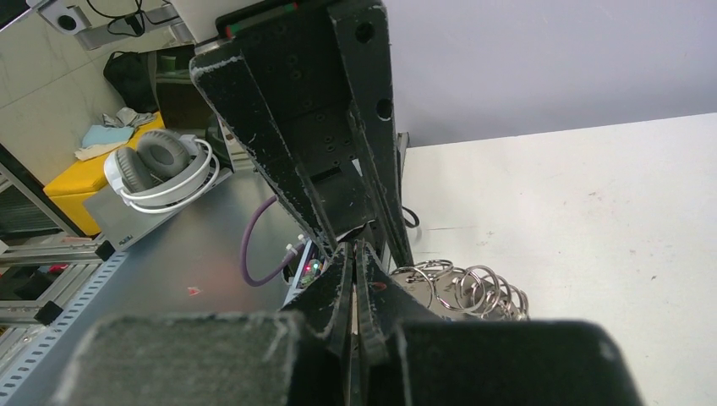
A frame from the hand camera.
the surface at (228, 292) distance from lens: 0.50 meters
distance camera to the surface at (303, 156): 0.18 meters
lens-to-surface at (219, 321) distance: 0.03 meters
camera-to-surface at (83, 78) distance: 2.35 meters
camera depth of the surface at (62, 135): 2.22 meters
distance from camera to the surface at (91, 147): 2.28 meters
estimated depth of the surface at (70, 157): 2.27 meters
